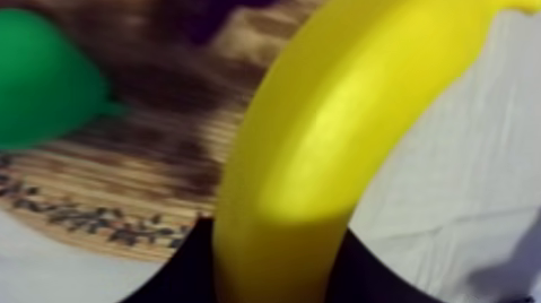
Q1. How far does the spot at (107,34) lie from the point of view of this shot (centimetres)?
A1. Around 22.0 cm.

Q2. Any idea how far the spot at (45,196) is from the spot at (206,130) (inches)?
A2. Around 4.3 in.

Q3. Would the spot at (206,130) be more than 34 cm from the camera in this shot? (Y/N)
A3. N

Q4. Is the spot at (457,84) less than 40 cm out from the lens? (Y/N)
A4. Y

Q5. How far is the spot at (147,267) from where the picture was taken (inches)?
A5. The depth is 11.2 in.

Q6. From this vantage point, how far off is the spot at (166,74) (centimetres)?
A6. I'd say 23.8 cm.

